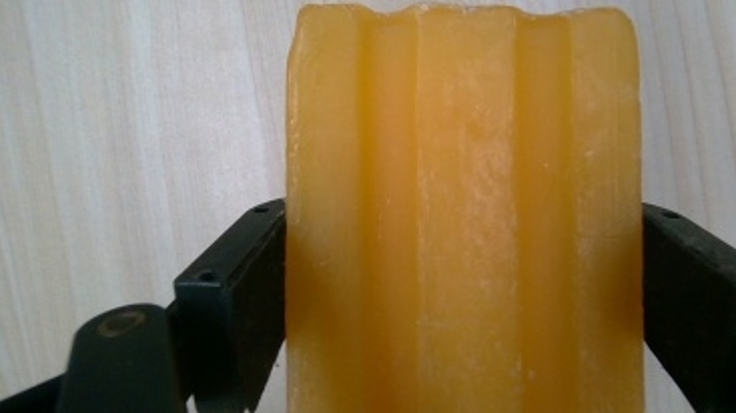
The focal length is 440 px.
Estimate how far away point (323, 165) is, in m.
0.077
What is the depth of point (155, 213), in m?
0.168
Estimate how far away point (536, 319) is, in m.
0.076
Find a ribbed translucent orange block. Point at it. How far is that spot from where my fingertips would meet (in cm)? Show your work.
Where the fingertips would meet: at (448, 215), depth ≈ 11.2 cm
Ribbed translucent orange block: at (464, 285), depth ≈ 7.5 cm
Forward = object depth - fingertip depth = 7.5 - 11.2 = -3.7 cm
Right of the fingertips ≈ 0.0 cm
Down from the fingertips ≈ 1.0 cm
Straight-line distance = √(forward² + right² + down²) = √((-3.7)² + 0.0² + 1.0²) = 3.8 cm
